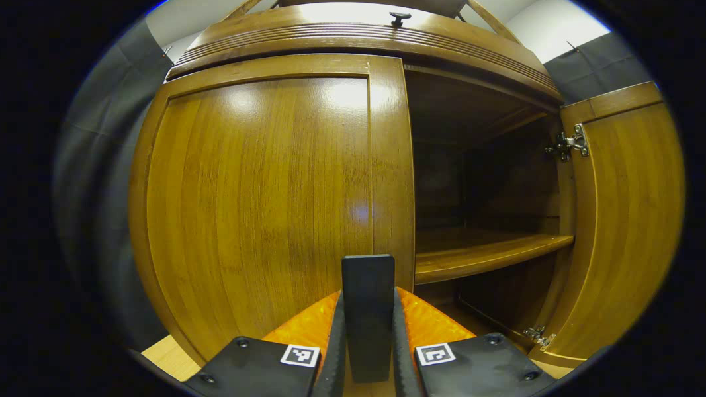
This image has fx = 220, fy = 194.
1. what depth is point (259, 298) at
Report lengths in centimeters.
Around 10.2 centimeters.
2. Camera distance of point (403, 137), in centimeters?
Approximately 11.4 centimeters.
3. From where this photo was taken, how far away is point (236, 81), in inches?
Close to 4.2 inches.
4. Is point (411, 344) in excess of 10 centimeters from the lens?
nope
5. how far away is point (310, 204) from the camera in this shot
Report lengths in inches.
It's about 4.3 inches away.
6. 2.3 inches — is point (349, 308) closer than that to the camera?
nope
